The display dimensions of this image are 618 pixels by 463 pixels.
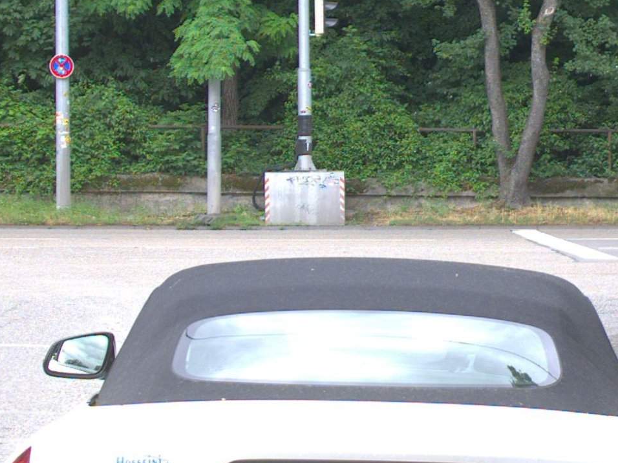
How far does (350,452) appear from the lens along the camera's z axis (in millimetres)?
4948

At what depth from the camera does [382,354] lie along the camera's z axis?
4.90 meters

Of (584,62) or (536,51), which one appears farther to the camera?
(536,51)

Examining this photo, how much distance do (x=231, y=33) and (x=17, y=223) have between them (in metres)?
5.04

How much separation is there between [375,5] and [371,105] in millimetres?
3334

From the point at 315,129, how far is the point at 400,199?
2058mm

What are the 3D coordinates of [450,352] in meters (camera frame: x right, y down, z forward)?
(0.35, 0.29, 5.42)

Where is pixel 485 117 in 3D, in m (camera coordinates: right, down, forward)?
(3.30, -2.14, 41.53)

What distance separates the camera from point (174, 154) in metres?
41.2

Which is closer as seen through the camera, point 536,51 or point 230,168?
point 230,168

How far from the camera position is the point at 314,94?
41.4m

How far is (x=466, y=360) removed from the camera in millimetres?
5319

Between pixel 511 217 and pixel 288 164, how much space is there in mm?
4494

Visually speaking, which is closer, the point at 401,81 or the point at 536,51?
the point at 401,81

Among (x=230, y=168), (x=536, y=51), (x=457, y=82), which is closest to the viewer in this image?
(x=230, y=168)

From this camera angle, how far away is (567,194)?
40.6 meters

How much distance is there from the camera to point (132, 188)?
40859 mm

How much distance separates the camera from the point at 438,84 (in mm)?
44113

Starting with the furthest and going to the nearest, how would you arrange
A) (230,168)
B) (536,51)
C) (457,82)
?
(536,51) → (457,82) → (230,168)

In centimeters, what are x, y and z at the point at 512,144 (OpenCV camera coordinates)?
(371, -157, 4030)

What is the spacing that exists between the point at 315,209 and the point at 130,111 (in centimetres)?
436

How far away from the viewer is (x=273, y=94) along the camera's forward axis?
42387mm

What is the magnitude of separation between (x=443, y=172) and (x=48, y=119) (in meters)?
7.41
